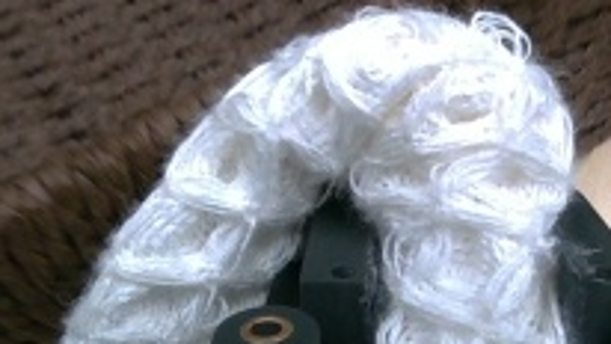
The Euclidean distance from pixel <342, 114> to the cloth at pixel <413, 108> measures 0.8cm.
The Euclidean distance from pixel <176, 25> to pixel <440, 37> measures 19.1cm.
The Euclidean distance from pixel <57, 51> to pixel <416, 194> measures 20.7cm.
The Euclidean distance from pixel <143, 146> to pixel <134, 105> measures 15.8cm.
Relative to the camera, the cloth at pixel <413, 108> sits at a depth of 7.4cm.
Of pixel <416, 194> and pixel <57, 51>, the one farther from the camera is pixel <57, 51>.
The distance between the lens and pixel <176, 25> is 25.0cm.
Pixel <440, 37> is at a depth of 7.5cm.
